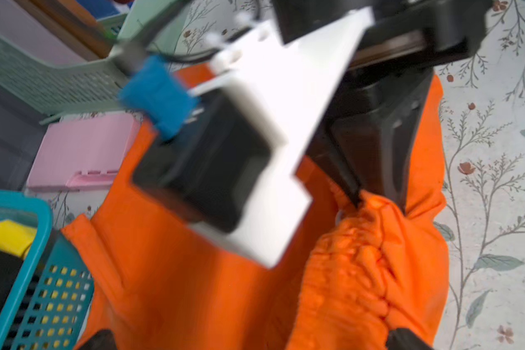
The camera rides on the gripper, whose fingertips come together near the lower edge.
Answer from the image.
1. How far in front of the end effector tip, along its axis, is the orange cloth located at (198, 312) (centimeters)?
11.5 centimetres
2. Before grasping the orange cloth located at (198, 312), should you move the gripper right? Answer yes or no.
No
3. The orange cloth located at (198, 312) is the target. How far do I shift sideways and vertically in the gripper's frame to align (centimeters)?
Left by 4.7 centimetres, down by 12.4 centimetres
